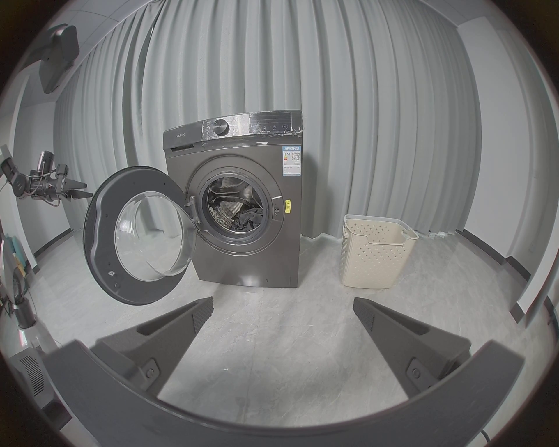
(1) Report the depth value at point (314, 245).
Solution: Approximately 124.3 cm.
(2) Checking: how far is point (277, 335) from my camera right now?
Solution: Approximately 56.1 cm.
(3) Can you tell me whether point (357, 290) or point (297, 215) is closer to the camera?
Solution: Point (297, 215).
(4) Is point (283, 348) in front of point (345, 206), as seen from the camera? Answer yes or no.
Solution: Yes.
